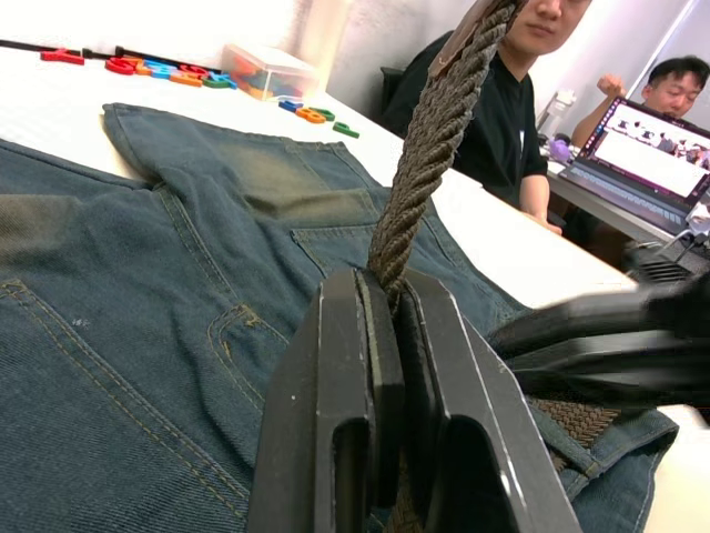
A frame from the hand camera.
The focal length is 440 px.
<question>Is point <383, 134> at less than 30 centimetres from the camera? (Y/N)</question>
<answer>N</answer>
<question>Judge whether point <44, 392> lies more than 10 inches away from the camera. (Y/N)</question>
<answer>N</answer>
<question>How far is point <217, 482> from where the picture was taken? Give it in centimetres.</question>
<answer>17.7 centimetres</answer>
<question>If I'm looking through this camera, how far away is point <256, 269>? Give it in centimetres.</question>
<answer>29.7 centimetres</answer>
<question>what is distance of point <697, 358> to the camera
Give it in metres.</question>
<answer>0.141 metres</answer>
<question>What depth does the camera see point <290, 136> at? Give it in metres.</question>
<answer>0.578 metres</answer>
